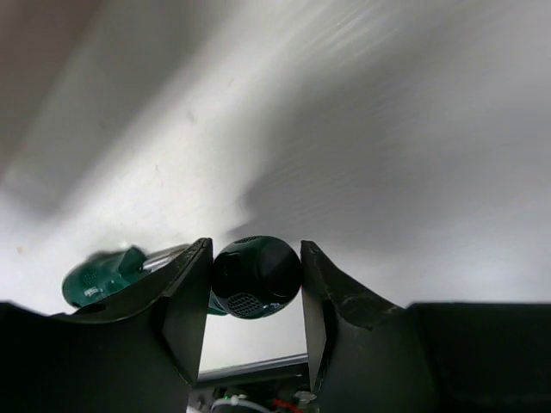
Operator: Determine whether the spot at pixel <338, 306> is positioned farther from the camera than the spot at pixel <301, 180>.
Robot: no
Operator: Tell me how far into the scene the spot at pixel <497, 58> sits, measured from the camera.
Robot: about 11.4cm
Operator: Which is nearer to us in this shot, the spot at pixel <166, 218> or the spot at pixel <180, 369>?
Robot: the spot at pixel <180, 369>
